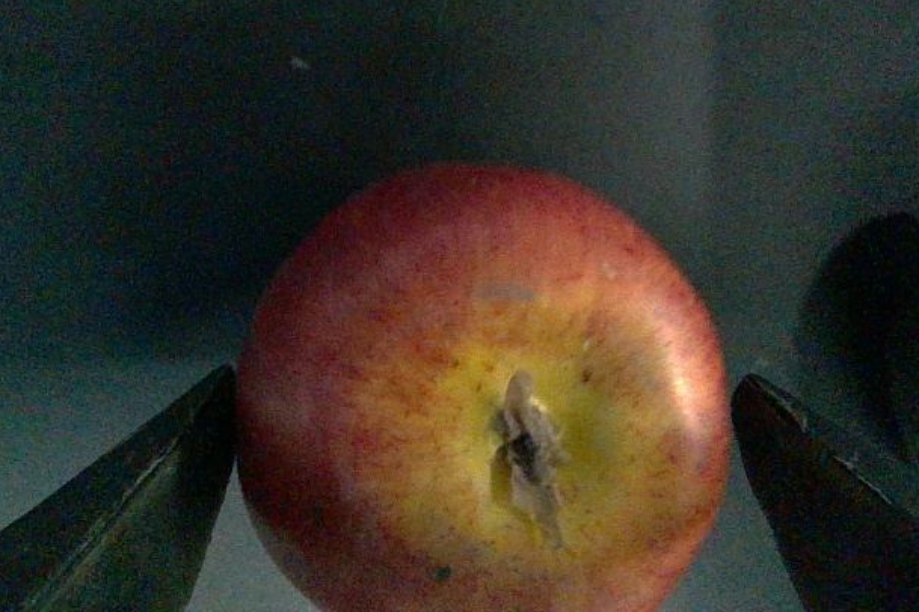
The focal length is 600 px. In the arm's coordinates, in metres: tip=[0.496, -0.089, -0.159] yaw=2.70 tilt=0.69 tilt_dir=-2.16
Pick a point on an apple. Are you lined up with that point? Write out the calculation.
Apple: pixel (482, 403)
Going straight down, the gripper lands at: (483, 392)
Offset right in the picture ≈ -0.007 m
Offset up in the picture ≈ 0.000 m
Picture right, in the arm's axes = (cos(yaw), sin(yaw)) = (cos(2.70), sin(2.70)) = (-0.904, 0.427)
Picture up, in the arm's axes = (-sin(yaw), cos(yaw)) = (-0.427, -0.904)
Move = offset right · picture right + offset up · picture up = -0.007 · (-0.904, 0.427) + 0.000 · (-0.427, -0.904) = (0.006, -0.003) m
New position = tip + move = (0.496, -0.089) + (0.006, -0.003) = (0.502, -0.092) m
Length of the move = √(0.006² + (-0.003)²) = 0.007 m
Lined up (within 0.02 m)? 0.007 < 0.02, so yes
